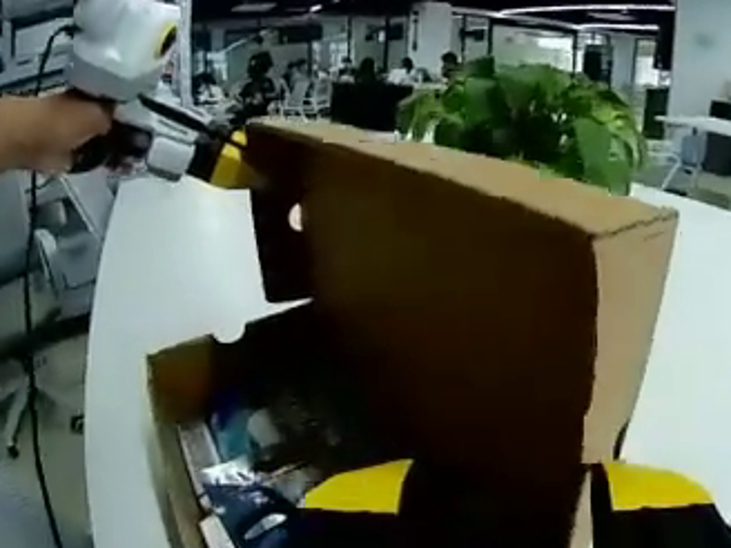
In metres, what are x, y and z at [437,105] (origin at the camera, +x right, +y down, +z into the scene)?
(0.099, -0.249, 0.660)

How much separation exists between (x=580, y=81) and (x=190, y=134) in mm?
538

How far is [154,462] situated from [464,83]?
1.914 ft

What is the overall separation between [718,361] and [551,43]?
6.08 meters

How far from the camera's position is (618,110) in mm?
571

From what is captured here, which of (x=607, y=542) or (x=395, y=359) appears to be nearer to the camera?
(x=607, y=542)

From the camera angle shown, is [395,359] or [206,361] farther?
[206,361]

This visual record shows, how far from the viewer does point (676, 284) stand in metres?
0.54

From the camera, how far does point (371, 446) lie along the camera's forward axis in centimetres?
31.3

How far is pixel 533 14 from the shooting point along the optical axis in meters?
5.15

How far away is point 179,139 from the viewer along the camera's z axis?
0.953 feet

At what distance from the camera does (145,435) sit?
15.32 inches

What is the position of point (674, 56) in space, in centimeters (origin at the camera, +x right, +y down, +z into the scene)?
(347.6, -264.1, 422.8)

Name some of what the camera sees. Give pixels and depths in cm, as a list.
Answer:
- brown cardboard shoe box [192,402]: 37.1 cm
- plant [524,123]: 57.6 cm

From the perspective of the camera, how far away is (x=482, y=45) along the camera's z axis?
5.60m

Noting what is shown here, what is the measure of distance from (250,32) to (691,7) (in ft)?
19.07

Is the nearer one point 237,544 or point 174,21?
point 237,544

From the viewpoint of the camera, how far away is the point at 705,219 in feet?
2.48
